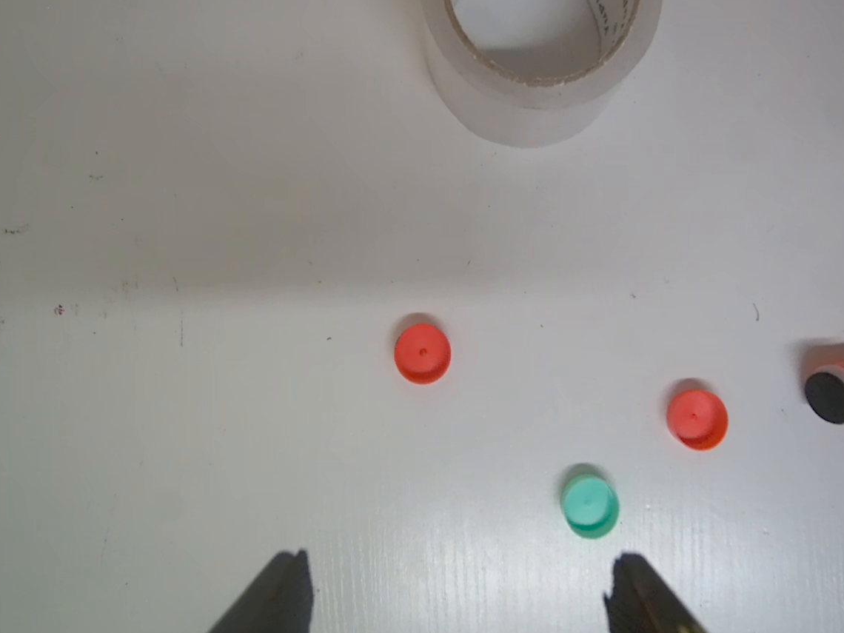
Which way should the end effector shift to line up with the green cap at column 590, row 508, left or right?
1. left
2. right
2. right
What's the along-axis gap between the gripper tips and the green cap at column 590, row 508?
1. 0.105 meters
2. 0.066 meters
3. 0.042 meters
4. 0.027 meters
1. 0.105 meters
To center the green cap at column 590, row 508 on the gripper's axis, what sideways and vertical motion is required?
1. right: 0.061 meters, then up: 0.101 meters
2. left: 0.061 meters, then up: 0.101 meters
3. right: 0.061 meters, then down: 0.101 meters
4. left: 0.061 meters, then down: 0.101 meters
3. right: 0.061 meters, then down: 0.101 meters
